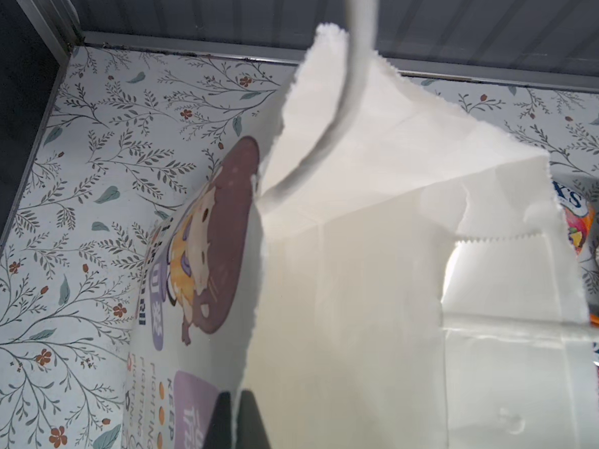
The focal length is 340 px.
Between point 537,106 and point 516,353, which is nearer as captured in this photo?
point 516,353

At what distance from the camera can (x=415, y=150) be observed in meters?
0.17

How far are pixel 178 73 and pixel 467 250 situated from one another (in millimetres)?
413

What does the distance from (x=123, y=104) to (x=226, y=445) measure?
46.2cm

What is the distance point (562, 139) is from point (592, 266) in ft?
0.49

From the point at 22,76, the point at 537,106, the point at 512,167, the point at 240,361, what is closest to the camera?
the point at 240,361

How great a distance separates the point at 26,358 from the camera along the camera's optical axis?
0.32 metres

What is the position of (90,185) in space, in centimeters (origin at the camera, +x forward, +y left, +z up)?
(38.7, 26.4, 4.7)

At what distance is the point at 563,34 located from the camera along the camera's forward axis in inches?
19.67

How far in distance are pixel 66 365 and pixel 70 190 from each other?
0.19m

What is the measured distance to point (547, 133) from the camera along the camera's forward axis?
497 millimetres

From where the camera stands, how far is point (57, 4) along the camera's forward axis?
1.361 ft

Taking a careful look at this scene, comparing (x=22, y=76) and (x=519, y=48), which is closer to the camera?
(x=22, y=76)

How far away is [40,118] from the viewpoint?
0.43 m

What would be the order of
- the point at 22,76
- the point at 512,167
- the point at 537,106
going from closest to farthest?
the point at 512,167 → the point at 22,76 → the point at 537,106

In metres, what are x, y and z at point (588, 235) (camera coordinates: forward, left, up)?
(0.463, -0.321, -0.010)

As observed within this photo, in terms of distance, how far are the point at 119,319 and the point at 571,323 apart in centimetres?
36.7

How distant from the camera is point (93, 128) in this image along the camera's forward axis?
409mm

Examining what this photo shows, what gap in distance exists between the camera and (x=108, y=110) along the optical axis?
419 millimetres

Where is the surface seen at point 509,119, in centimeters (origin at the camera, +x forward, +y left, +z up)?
(49.6, -26.1, 12.7)

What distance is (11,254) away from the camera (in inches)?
13.66

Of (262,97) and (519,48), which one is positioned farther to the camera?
(519,48)

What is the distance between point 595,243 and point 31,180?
677 mm
